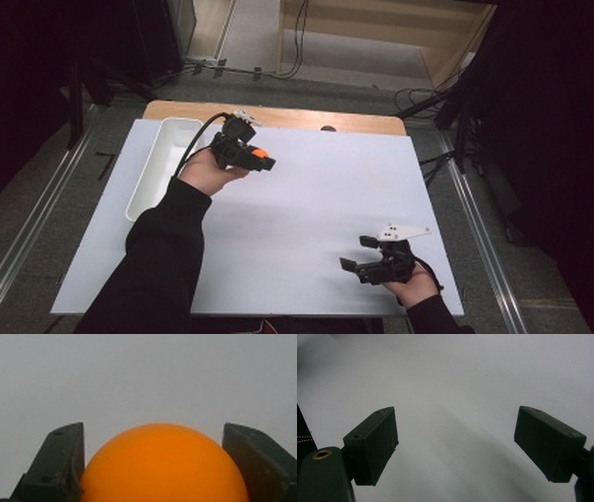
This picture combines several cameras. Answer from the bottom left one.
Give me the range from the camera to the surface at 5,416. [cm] About 24.9 centimeters
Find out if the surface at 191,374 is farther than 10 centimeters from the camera Yes
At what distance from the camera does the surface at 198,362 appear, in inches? About 12.2 inches
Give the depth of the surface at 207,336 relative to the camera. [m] About 0.323 meters
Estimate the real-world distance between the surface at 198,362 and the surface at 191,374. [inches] About 0.5 inches
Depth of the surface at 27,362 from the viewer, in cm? About 27.3 centimeters
